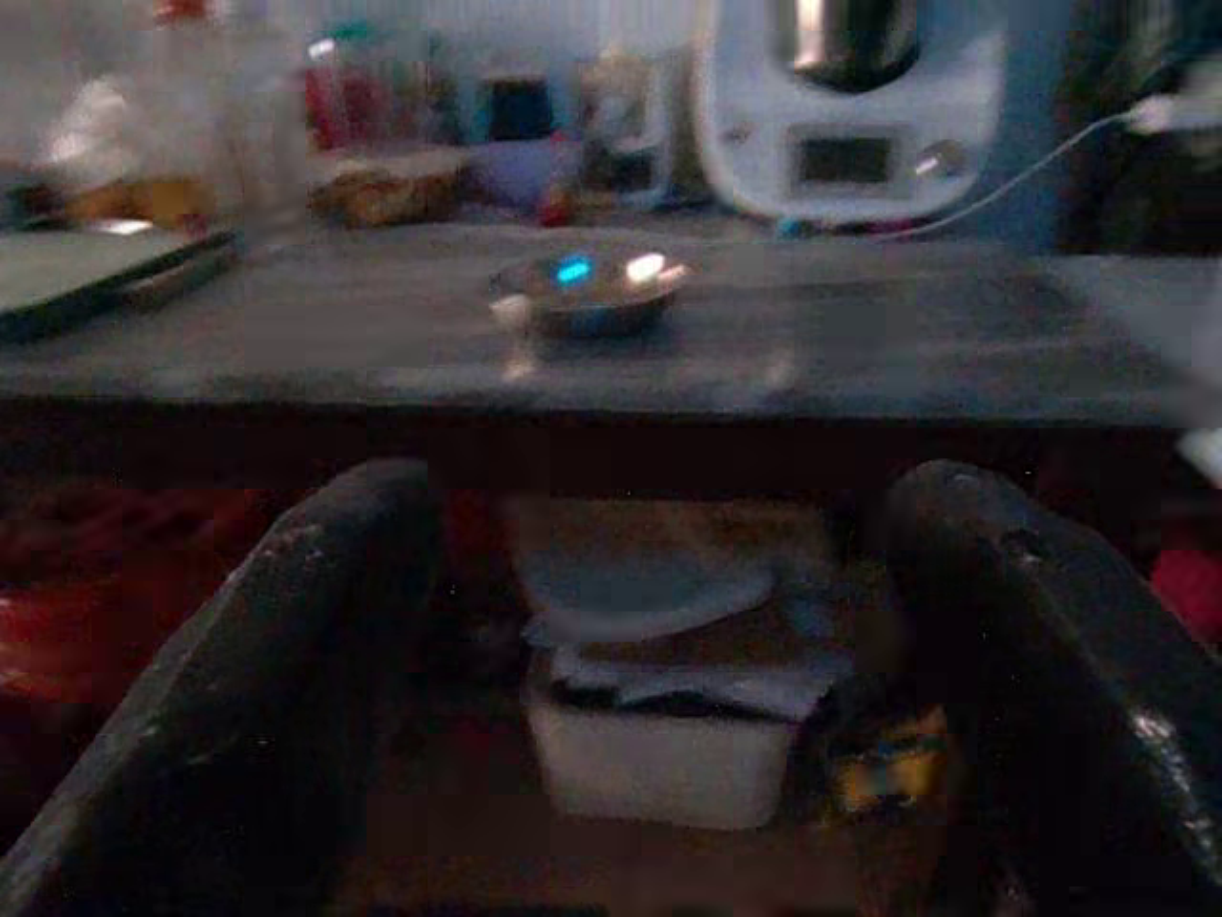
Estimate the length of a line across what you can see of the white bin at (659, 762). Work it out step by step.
Real span ≈ 29.9 cm
Opposite edges: (532, 727), (778, 796)
Apparent span = sqrt((778 - 532)^2 + (796 - 727)^2) = 255 px
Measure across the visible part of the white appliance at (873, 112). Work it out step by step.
Real span ≈ 27.7 cm
Opposite edges: (697, 112), (1001, 112)
Apparent span = 1001 - 697 = 304 px
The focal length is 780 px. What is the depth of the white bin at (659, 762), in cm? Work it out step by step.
Depth = focal length * real span / apparent span = 780 * 29.9 / 255 = 91.5 cm
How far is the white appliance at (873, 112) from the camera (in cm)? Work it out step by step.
Depth = focal length * real span / apparent span = 780 * 27.7 / 304 = 71.1 cm
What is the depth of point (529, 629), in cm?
87.6
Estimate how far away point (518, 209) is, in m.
0.825
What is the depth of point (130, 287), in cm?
55.9
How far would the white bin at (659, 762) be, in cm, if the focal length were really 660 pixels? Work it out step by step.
Depth = focal length * real span / apparent span = 660 * 29.9 / 255 = 77.4 cm
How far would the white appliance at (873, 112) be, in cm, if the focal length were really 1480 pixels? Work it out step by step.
Depth = focal length * real span / apparent span = 1480 * 27.7 / 304 = 134.9 cm
